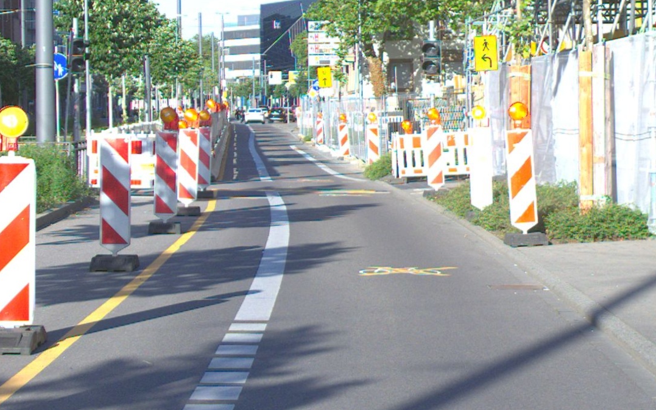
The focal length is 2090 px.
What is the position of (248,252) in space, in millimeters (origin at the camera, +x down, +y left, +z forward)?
(493, 825, 21860)

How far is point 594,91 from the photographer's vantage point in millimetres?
28759

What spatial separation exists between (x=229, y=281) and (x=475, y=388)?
7181mm

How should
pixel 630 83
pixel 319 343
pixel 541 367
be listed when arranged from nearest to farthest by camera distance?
pixel 541 367 < pixel 319 343 < pixel 630 83

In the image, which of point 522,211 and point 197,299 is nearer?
point 197,299

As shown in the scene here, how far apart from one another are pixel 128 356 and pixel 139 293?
4146mm

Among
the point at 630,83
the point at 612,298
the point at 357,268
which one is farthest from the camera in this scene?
the point at 630,83

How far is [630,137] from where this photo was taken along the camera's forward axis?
25.3m

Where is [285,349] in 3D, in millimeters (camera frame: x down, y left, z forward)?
(907, 265, 13229)

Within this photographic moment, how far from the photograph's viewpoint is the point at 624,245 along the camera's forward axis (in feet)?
71.4

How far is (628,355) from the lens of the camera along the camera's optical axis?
42.9 ft

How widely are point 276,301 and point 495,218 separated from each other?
11.6 meters

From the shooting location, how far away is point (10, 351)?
13056 mm

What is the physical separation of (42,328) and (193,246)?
9395mm

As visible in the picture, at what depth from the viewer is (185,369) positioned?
12174mm

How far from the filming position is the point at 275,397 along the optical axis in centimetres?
1098

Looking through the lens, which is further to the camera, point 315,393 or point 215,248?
point 215,248

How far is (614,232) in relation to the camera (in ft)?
75.4

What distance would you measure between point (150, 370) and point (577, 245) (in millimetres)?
10371

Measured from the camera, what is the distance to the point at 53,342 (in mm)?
13320

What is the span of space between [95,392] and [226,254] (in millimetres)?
10597

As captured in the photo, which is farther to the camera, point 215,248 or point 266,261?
point 215,248

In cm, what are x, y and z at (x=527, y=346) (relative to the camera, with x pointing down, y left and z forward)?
(91, -128, 1342)
